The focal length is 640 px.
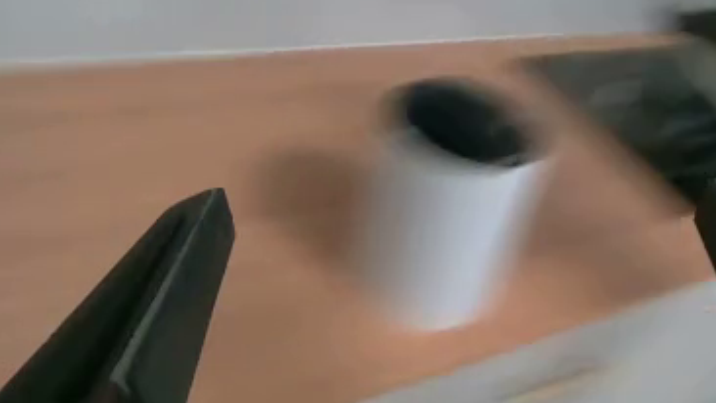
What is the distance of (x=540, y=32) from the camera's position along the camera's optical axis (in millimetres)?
1234

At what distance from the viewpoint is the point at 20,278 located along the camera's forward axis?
0.586 meters

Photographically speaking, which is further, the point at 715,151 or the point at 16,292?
the point at 715,151

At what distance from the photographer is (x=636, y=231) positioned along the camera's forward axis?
780mm

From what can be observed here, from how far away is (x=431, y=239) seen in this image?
54.5 cm

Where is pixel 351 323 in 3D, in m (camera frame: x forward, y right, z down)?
(0.599, -0.006, 0.115)

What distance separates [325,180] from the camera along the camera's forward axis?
2.474 ft

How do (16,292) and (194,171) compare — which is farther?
(194,171)

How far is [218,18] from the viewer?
0.949 meters

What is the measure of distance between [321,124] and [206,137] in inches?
5.78

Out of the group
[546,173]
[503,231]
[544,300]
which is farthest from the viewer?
[546,173]

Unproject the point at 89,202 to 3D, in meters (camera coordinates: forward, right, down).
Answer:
(0.669, -0.268, 0.002)

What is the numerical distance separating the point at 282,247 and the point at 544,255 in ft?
0.968

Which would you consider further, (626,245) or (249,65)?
(249,65)

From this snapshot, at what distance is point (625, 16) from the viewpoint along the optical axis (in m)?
1.308

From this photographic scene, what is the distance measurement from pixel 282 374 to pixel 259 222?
0.630ft

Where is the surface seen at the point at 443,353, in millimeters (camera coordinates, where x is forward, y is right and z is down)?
(593, 80, 143)

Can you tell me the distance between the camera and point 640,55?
121.2 cm

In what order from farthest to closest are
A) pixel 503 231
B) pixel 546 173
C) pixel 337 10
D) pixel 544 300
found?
pixel 337 10
pixel 546 173
pixel 544 300
pixel 503 231

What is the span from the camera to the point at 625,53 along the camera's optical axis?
1200mm

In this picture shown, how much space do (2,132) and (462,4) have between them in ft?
2.382

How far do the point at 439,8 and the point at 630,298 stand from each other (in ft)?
2.032

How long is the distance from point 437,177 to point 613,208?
411 millimetres
